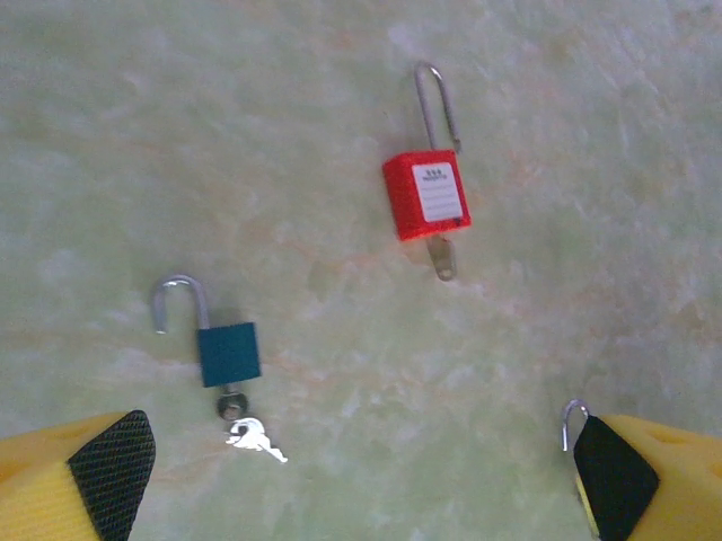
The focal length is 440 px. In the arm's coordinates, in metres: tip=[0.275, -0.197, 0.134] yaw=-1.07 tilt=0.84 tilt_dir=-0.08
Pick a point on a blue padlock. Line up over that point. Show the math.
Blue padlock: at (229, 353)
Going straight down, the gripper lands at: (232, 375)
Offset right in the image ≈ -0.001 m
Offset up in the image ≈ 0.010 m
Image right, in the arm's axes = (cos(yaw), sin(yaw)) = (cos(-1.07), sin(-1.07)) = (0.480, -0.877)
Image up, in the arm's axes = (-sin(yaw), cos(yaw)) = (0.877, 0.480)
Move = offset right · image right + offset up · image up = -0.001 · (0.480, -0.877) + 0.010 · (0.877, 0.480) = (0.008, 0.006) m
Target = tip + move = (0.275, -0.197) + (0.008, 0.006) = (0.283, -0.191) m
Distance to move = √(0.008² + 0.006²) = 0.010 m
Lined up before moving (within 0.02 m)? 0.010 < 0.02, so yes
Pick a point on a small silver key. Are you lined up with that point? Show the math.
Small silver key: at (254, 437)
Going straight down, the gripper lands at: (232, 375)
Offset right in the image ≈ 0.014 m
Offset up in the image ≈ -0.028 m
Image right, in the arm's axes = (cos(yaw), sin(yaw)) = (cos(-1.07), sin(-1.07)) = (0.480, -0.877)
Image up, in the arm's axes = (-sin(yaw), cos(yaw)) = (0.877, 0.480)
Move = offset right · image right + offset up · image up = 0.014 · (0.480, -0.877) + (-0.028) · (0.877, 0.480) = (-0.018, -0.026) m
Target = tip + move = (0.275, -0.197) + (-0.018, -0.026) = (0.257, -0.223) m
Distance to move = √((-0.018)² + (-0.026)²) = 0.032 m
Lined up (within 0.02 m)? 0.032 ≥ 0.02, so no
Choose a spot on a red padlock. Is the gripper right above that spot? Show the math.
Red padlock: at (426, 197)
Going straight down, the gripper lands at: (232, 375)
Offset right in the image ≈ 0.094 m
Offset up in the image ≈ 0.091 m
Image right, in the arm's axes = (cos(yaw), sin(yaw)) = (cos(-1.07), sin(-1.07)) = (0.480, -0.877)
Image up, in the arm's axes = (-sin(yaw), cos(yaw)) = (0.877, 0.480)
Move = offset right · image right + offset up · image up = 0.094 · (0.480, -0.877) + 0.091 · (0.877, 0.480) = (0.125, -0.039) m
Target = tip + move = (0.275, -0.197) + (0.125, -0.039) = (0.400, -0.236) m
Distance to move = √(0.125² + (-0.039)²) = 0.131 m
Lined up (within 0.02 m)? 0.131 ≥ 0.02, so no
